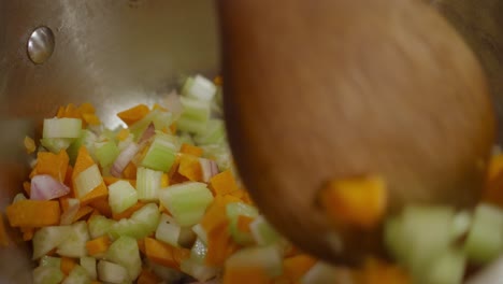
The diced celery at pixel (420, 237) — depth?
[A] 0.07 m
[B] 0.10 m
[C] 0.14 m
[D] 0.20 m
Answer: D
Distance of the diced carrot at pixel (356, 201) from the lens?
[A] 0.06 m
[B] 0.11 m
[C] 0.20 m
Answer: C
The white onion piece at pixel (46, 187) or the point at (391, 218): which one is farther away from the camera?
[A] the point at (391, 218)
[B] the white onion piece at pixel (46, 187)
Answer: B
closest to cam between the point at (472, 183) and the point at (94, 128)?
[A] the point at (94, 128)
[B] the point at (472, 183)
Answer: B
